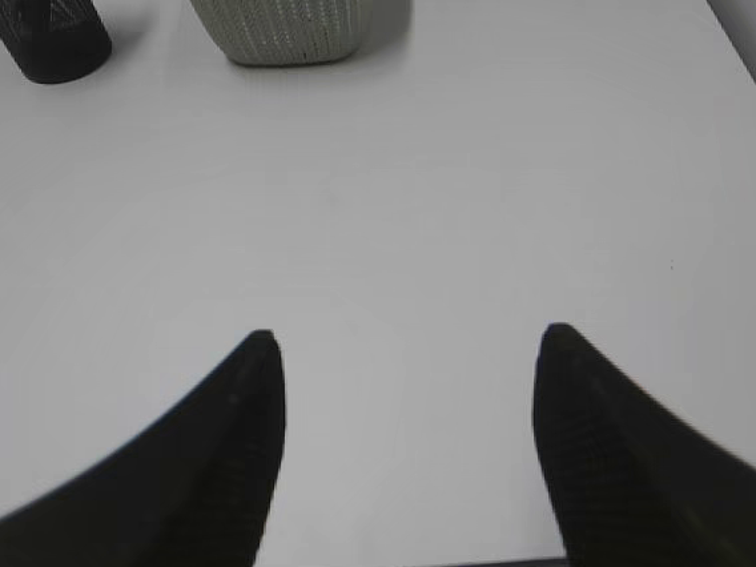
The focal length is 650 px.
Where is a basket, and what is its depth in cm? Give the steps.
Location: (288, 8)
Opposite edges: (193, 6), (370, 6)
Size in the image = 370 - 193 = 177 px
Physical size ~ 13.4 cm
Depth = focal length * physical size / size in the image = 650 * 13.4 / 177 = 49.2 cm
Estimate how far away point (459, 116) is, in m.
0.49
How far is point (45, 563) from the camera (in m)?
0.06
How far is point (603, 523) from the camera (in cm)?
8.7
